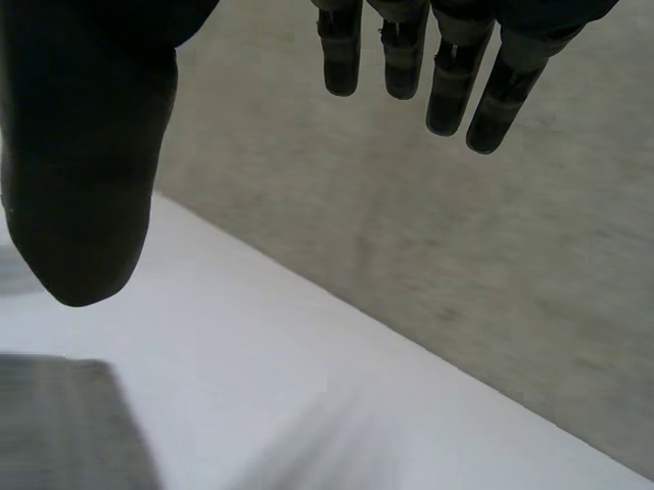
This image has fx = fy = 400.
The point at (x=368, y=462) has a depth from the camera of 41 cm.
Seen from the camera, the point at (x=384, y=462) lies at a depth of 42 cm.
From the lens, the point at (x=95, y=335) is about 42 cm away.
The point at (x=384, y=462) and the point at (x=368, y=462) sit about 2 cm from each other.
